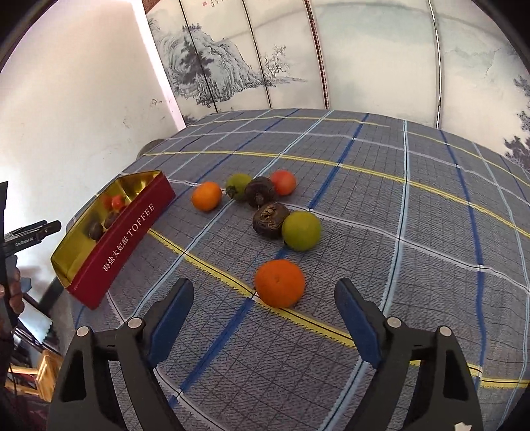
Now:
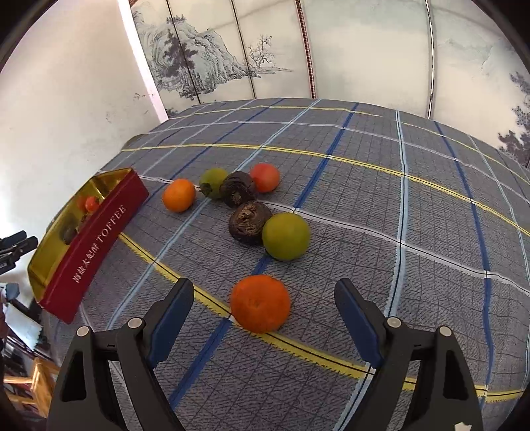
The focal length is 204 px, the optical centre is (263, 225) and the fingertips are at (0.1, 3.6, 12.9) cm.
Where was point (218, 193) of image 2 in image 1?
[243, 195]
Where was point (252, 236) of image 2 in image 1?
[273, 231]
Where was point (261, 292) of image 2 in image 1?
[279, 276]
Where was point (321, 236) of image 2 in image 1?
[331, 232]
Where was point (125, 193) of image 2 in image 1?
[154, 193]
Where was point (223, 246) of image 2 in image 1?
[247, 239]
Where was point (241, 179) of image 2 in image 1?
[264, 183]
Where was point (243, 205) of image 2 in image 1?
[265, 205]
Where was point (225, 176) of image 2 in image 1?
[249, 180]
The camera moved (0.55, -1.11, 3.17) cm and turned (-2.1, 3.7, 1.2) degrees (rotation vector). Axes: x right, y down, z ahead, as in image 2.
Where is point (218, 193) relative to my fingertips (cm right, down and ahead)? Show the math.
In image 1: (243, 195)
Lens distortion: small
Without the rotation = (243, 195) rotated by (2.1, -3.7, -1.2) degrees = (229, 188)
Shift in x = 229 − 218 = 11 px
Pixels from centre = 229 − 263 = -34 px
Depth = (focal length × move right − pixels from centre × move ahead) ÷ shift = (204 × 0.55 − (-34) × 3.17) ÷ 11 = (112.2 − (-107.78)) ÷ 11 = 219.98 ÷ 11 = 20.0 cm
Right of the camera ≈ -4.6 cm
Down from the camera ≈ -3.2 cm
From the fingertips = (right, down, depth) − fingertips = (-4.6, -3.2, 20.0) − (0.1, 3.6, 12.9) = (-4.7, -6.8, 7.1) cm
Between the fingers? no
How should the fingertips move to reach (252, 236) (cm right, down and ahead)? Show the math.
In image 1: (273, 231)
Lens distortion: small
Without the rotation = (273, 231) rotated by (2.1, -3.7, -1.2) degrees = (260, 223)
Shift in y = 223 − 236 = -13 px
Pixels from centre = 223 − 225 = -2 px
Depth = (focal length × move down − pixels from centre × move ahead) ÷ shift = (204 × (-1.11) − (-2) × 3.17) ÷ (-13) = (-226.44 − (-6.34)) ÷ (-13) = -220.1 ÷ (-13) = 16.9 cm
Right of the camera = (x − centre x) × depth ÷ focal length = (252 − 263) × 16.9 ÷ 204 = -0.9 cm
Down from the camera = (y − centre y) × depth ÷ focal length = (236 − 225) × 16.9 ÷ 204 = 0.9 cm
From the fingertips = (right, down, depth) − fingertips = (-0.9, 0.9, 16.9) − (0.1, 3.6, 12.9) = (-1.0, -2.7, 4.0) cm
Between the fingers? no
